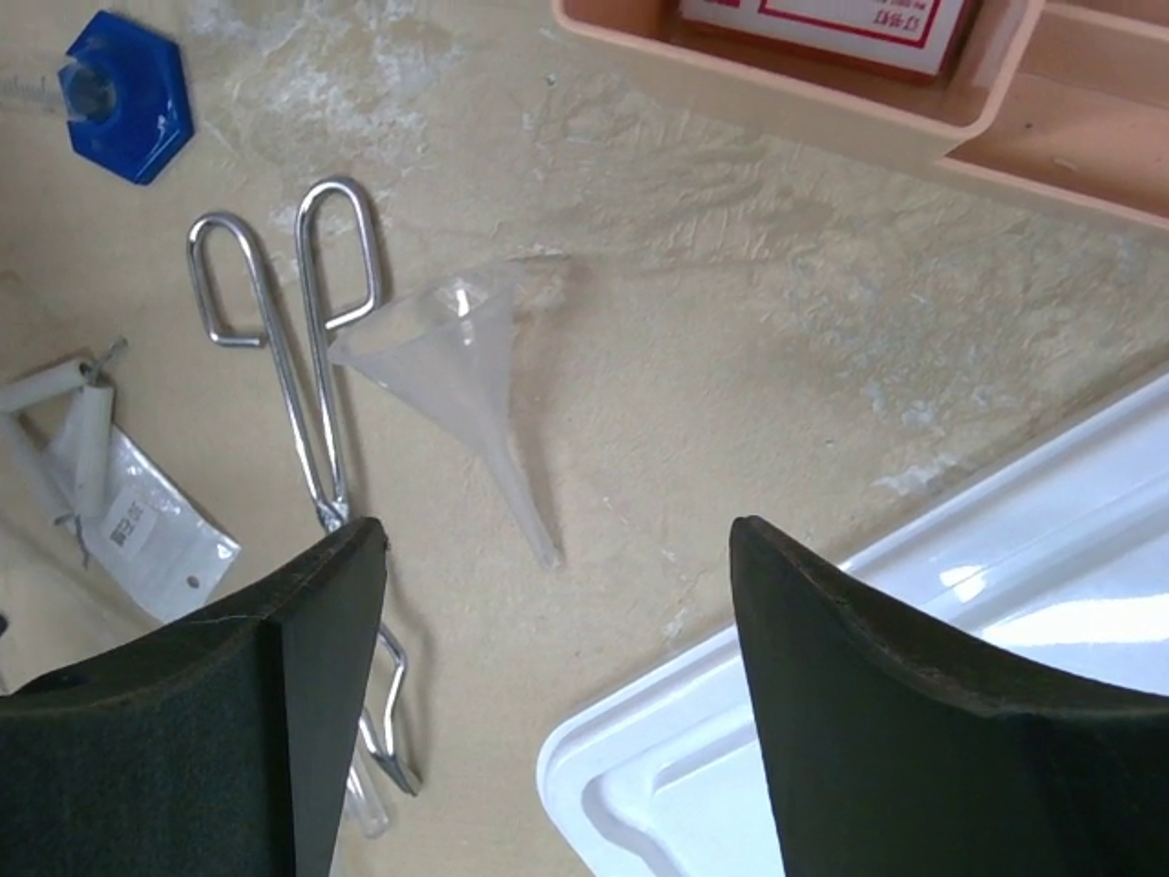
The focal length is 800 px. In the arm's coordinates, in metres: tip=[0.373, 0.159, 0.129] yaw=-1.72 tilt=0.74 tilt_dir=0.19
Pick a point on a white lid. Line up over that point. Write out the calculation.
White lid: at (1122, 558)
Where the gripper would land: (666, 428)
Error right in the image ≈ 0.129 m
Error up in the image ≈ -0.028 m
Image right, in the arm's axes = (cos(yaw), sin(yaw)) = (cos(-1.72), sin(-1.72)) = (-0.149, -0.989)
Image up, in the arm's axes = (-sin(yaw), cos(yaw)) = (0.989, -0.149)
Move = error right · image right + error up · image up = 0.129 · (-0.149, -0.989) + (-0.028) · (0.989, -0.149) = (-0.047, -0.123) m
New position = tip + move = (0.373, 0.159) + (-0.047, -0.123) = (0.326, 0.036) m
Length of the move = √((-0.047)² + (-0.123)²) = 0.132 m
Already lined up (within 0.02 m)? 0.132 ≥ 0.02, so no
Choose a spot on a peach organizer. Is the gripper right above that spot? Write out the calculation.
Peach organizer: at (1122, 114)
Where the gripper would land: (666, 428)
Error right in the image ≈ 0.114 m
Error up in the image ≈ 0.086 m
Image right, in the arm's axes = (cos(yaw), sin(yaw)) = (cos(-1.72), sin(-1.72)) = (-0.149, -0.989)
Image up, in the arm's axes = (-sin(yaw), cos(yaw)) = (0.989, -0.149)
Move = error right · image right + error up · image up = 0.114 · (-0.149, -0.989) + 0.086 · (0.989, -0.149) = (0.068, -0.126) m
New position = tip + move = (0.373, 0.159) + (0.068, -0.126) = (0.441, 0.033) m
Length of the move = √(0.068² + (-0.126)²) = 0.143 m
Lined up (within 0.02 m)? 0.143 ≥ 0.02, so no
